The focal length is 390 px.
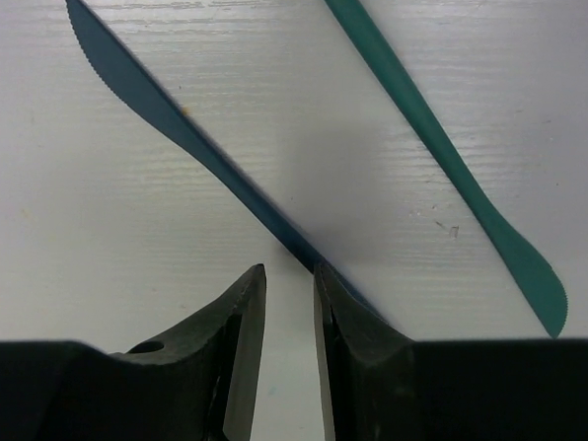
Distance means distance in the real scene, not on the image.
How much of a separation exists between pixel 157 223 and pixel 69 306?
7.5 cm

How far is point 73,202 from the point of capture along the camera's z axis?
0.548ft

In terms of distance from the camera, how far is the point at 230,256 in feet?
0.561

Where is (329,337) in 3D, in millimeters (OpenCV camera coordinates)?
(8, 25, 84)

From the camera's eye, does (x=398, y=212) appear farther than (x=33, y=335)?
No

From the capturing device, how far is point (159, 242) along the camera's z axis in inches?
6.76

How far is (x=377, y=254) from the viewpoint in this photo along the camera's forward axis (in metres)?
0.162

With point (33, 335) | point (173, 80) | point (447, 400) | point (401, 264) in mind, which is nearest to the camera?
point (447, 400)

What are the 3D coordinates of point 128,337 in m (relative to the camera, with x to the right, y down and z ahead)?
(-0.086, 0.061, 0.203)

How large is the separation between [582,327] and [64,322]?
0.809ft

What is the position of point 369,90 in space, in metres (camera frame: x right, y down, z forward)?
(0.026, -0.044, 0.131)

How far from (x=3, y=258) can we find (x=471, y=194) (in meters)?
0.210

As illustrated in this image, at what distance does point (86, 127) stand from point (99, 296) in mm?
85

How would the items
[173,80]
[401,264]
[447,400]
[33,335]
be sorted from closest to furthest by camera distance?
[447,400]
[173,80]
[401,264]
[33,335]

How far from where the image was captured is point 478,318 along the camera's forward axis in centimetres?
17.1

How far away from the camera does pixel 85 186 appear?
16.3 cm

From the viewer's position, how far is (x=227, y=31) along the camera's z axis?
12.8cm

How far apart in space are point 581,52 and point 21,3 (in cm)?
18.3

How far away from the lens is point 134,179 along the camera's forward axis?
15.8 centimetres

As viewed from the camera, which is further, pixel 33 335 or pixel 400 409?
pixel 33 335

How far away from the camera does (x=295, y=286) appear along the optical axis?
0.574 feet

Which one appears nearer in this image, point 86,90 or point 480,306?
point 86,90
